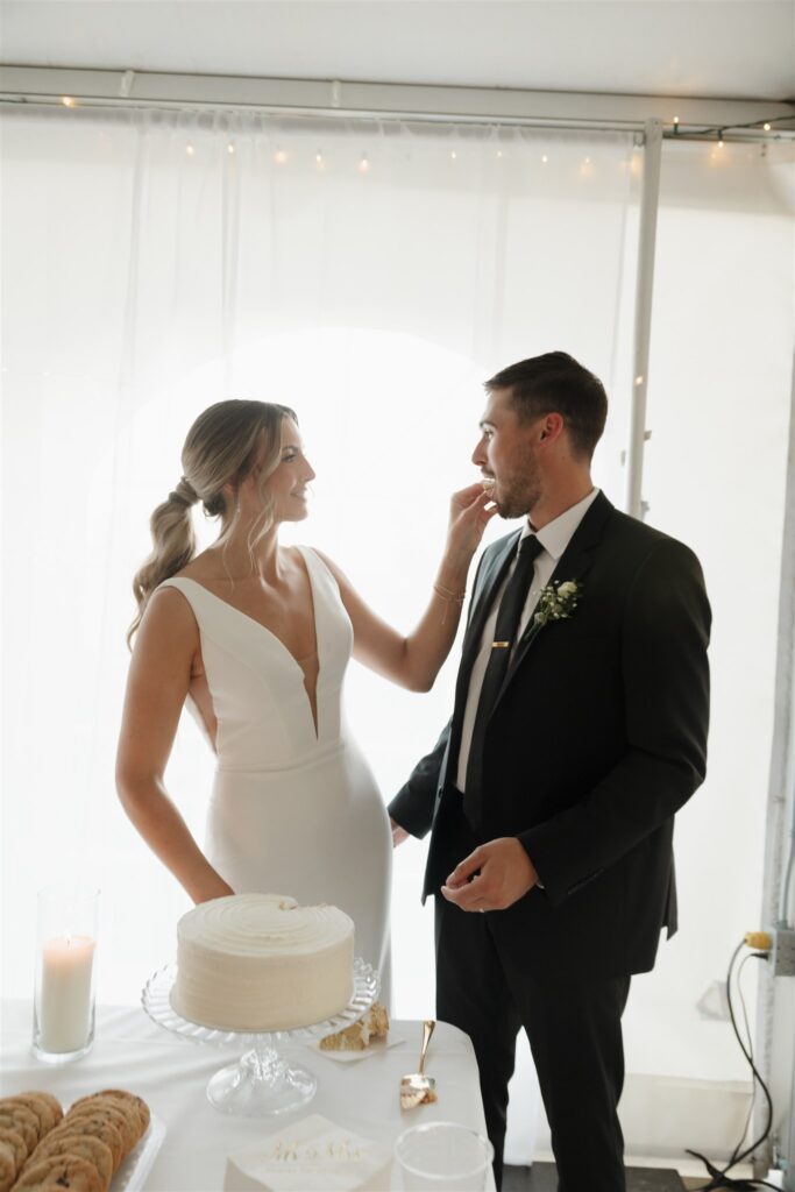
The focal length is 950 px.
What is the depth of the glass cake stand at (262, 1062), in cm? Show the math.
Endpoints: (140, 1003), (376, 1000)
Actual size ≈ 33.2 cm
Size in pixels = √((376 − 140)² + (1003 − 1000)²) = 236 px
Depth = focal length × actual size ÷ size in pixels = 950 × 33.2 ÷ 236 = 133.6 cm
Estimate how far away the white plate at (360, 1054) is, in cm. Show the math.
Endpoints: (317, 1053), (406, 1040)
Actual size ≈ 14.0 cm
Size in pixels = √((406 − 317)² + (1053 − 1040)²) = 90 px
Depth = focal length × actual size ÷ size in pixels = 950 × 14.0 ÷ 90 = 147.8 cm
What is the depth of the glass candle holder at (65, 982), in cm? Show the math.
Endpoints: (68, 884), (61, 1060)
Actual size ≈ 26.7 cm
Size in pixels = √((68 − 61)² + (1060 − 884)²) = 176 px
Depth = focal length × actual size ÷ size in pixels = 950 × 26.7 ÷ 176 = 144.1 cm
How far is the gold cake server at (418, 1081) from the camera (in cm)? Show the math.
Endpoints: (424, 1021), (424, 1106)
Actual size ≈ 12.1 cm
Size in pixels = 1106 − 1021 = 85 px
Depth = focal length × actual size ÷ size in pixels = 950 × 12.1 ÷ 85 = 135.2 cm
